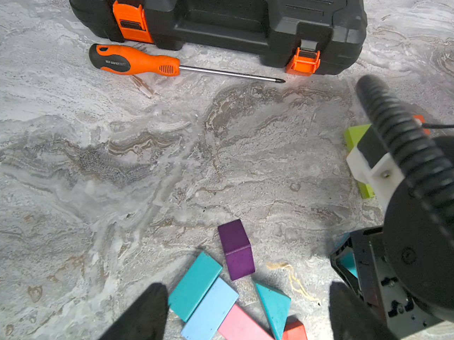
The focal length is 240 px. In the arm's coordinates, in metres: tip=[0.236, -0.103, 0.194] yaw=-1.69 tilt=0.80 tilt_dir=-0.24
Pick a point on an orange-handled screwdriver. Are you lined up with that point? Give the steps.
Orange-handled screwdriver: at (135, 61)
Going straight down, the gripper lands at: (229, 267)
Gap right in the image ≈ -0.126 m
Gap up in the image ≈ 0.232 m
Image right, in the arm's axes = (cos(yaw), sin(yaw)) = (cos(-1.69), sin(-1.69)) = (-0.119, -0.993)
Image up, in the arm's axes = (-sin(yaw), cos(yaw)) = (0.993, -0.119)
Move = gap right × image right + gap up × image up = -0.126 × (-0.119, -0.993) + 0.232 × (0.993, -0.119) = (0.245, 0.098) m
Goal = tip + move = (0.236, -0.103) + (0.245, 0.098) = (0.481, -0.005) m
Distance to move = √(0.245² + 0.098²) = 0.264 m
Lined up (within 0.02 m)? 0.264 ≥ 0.02, so no
